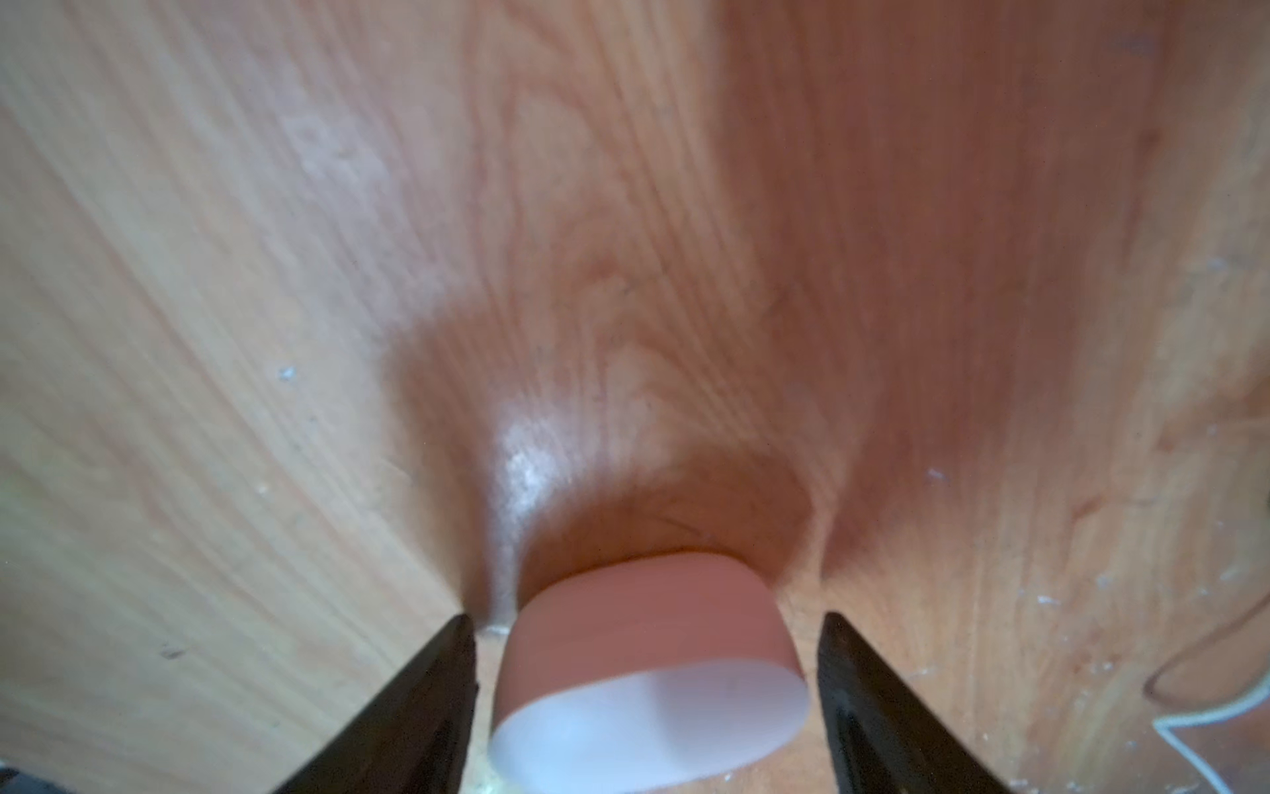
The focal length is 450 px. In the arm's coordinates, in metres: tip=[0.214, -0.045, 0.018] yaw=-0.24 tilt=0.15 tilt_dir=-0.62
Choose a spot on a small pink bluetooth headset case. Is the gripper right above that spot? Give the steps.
Small pink bluetooth headset case: at (646, 658)
Going straight down, the gripper lands at: (642, 636)
Offset right in the image ≈ -0.002 m
Offset up in the image ≈ 0.019 m, ignoring height (the point only appears below the landing spot because of the viewpoint)
Image right, in the arm's axes = (cos(yaw), sin(yaw)) = (cos(-0.24), sin(-0.24)) = (0.971, -0.238)
Image up, in the arm's axes = (-sin(yaw), cos(yaw)) = (0.238, 0.971)
Move = offset right · image right + offset up · image up = -0.002 · (0.971, -0.238) + 0.019 · (0.238, 0.971) = (0.003, 0.019) m
Target = tip + move = (0.214, -0.045) + (0.003, 0.019) = (0.217, -0.026) m
Length of the move = √(0.003² + 0.019²) = 0.019 m
Lined up (within 0.02 m)? 0.019 < 0.02, so yes
